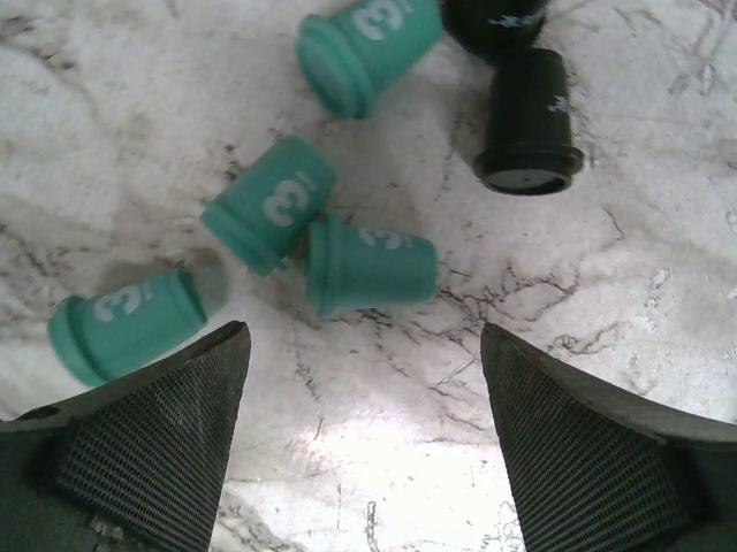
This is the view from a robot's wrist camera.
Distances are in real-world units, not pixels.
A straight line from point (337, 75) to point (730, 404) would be 20.6 centimetres long.
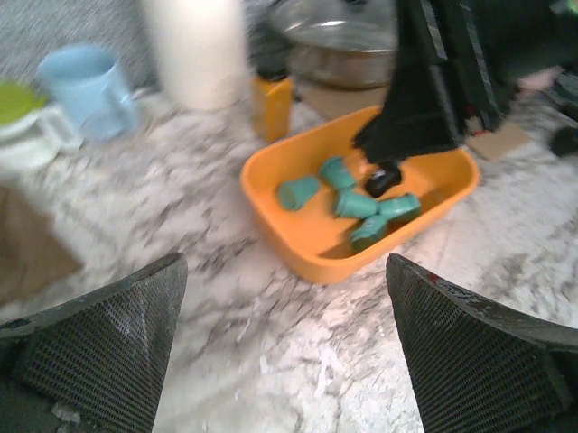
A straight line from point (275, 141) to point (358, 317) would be 26.4 centimetres long.
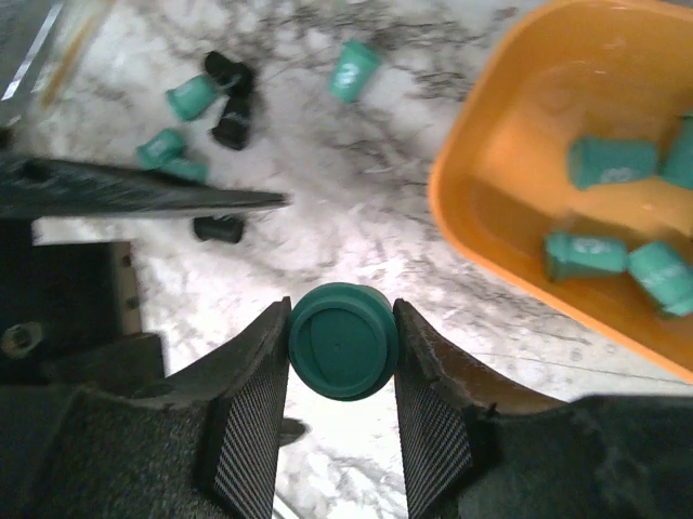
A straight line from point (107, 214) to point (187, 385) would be 9.8 centimetres long.
